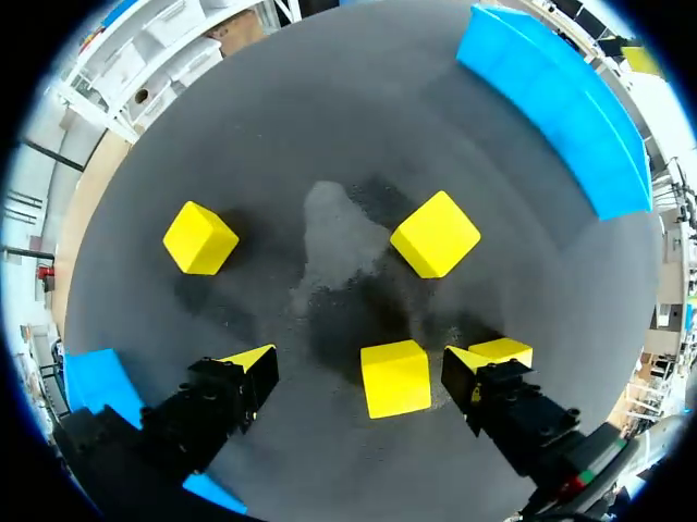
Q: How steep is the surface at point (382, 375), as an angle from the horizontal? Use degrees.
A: 6
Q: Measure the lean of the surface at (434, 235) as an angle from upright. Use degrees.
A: 88
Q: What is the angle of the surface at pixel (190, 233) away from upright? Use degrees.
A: 85
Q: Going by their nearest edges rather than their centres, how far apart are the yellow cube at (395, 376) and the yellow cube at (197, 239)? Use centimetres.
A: 8.9
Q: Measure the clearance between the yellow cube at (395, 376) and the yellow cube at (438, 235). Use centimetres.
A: 3.2
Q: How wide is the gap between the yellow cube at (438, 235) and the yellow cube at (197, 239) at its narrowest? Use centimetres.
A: 8.4
